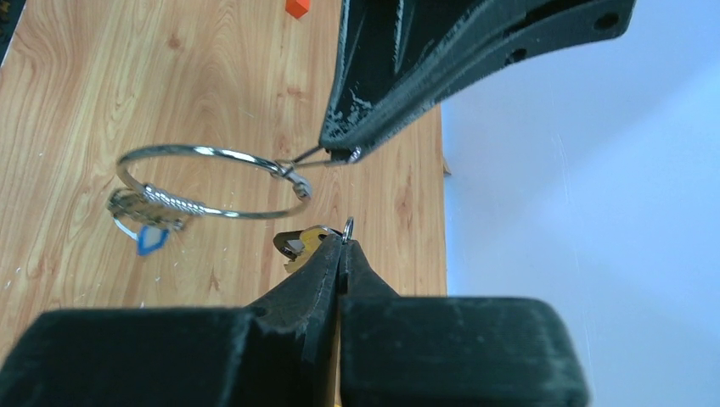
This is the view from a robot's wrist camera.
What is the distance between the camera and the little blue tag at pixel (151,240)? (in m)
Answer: 0.343 m
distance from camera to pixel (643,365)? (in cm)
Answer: 53.5 cm
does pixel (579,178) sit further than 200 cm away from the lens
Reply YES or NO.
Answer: NO
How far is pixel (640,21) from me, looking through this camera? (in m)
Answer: 0.640 m
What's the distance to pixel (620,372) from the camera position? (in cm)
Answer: 55.1 cm
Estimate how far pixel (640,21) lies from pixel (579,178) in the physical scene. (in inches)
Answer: 11.7 in
